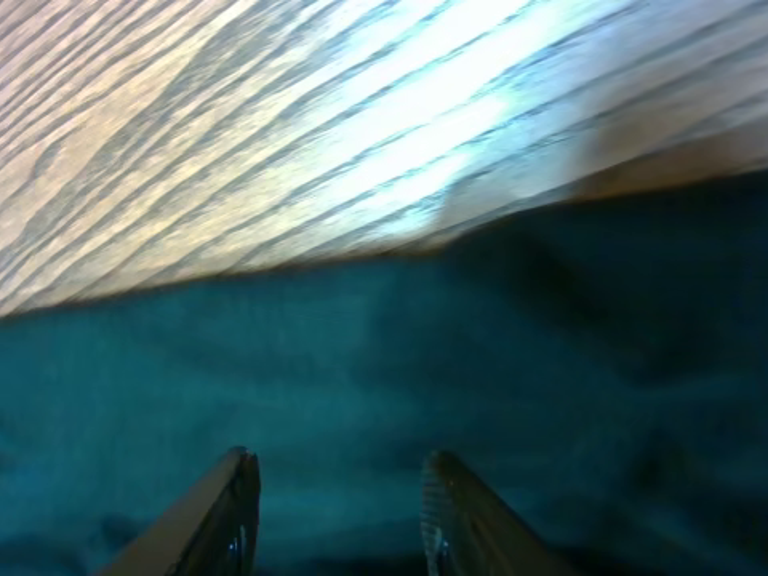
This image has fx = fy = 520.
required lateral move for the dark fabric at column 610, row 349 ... Right.
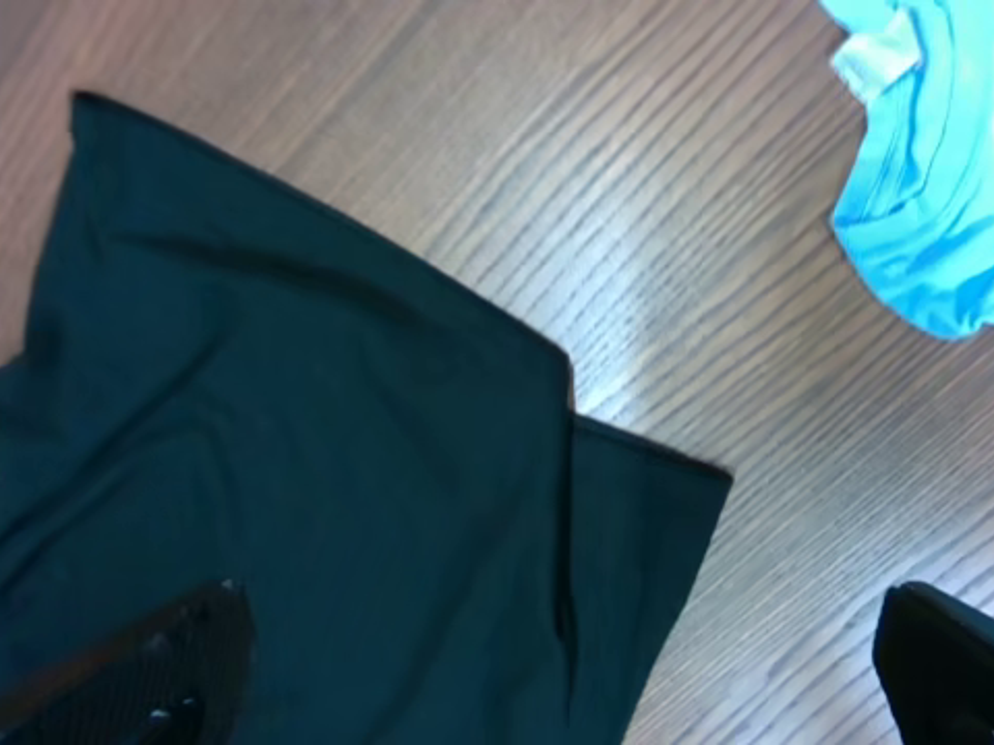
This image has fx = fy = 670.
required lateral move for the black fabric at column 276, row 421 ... Left.
